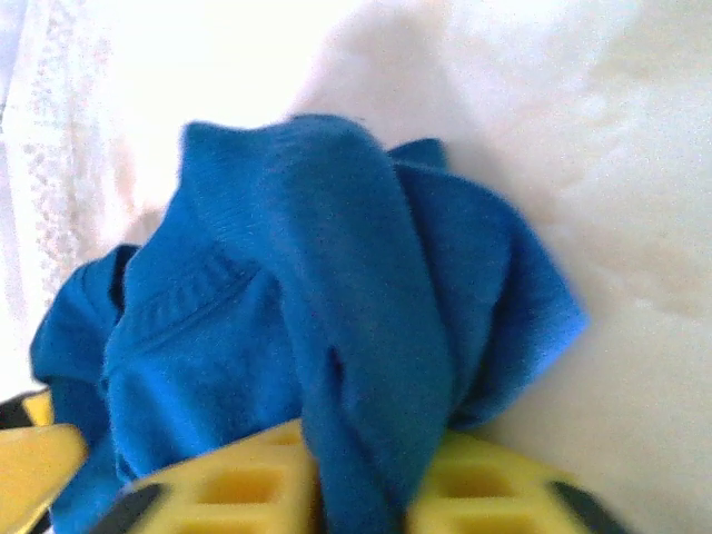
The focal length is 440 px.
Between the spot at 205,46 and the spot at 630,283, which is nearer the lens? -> the spot at 630,283
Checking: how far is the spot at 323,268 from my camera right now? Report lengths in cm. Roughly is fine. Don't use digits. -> seven centimetres
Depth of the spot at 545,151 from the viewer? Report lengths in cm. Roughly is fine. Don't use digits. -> seven centimetres
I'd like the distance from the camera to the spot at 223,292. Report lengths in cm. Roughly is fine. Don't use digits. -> ten centimetres
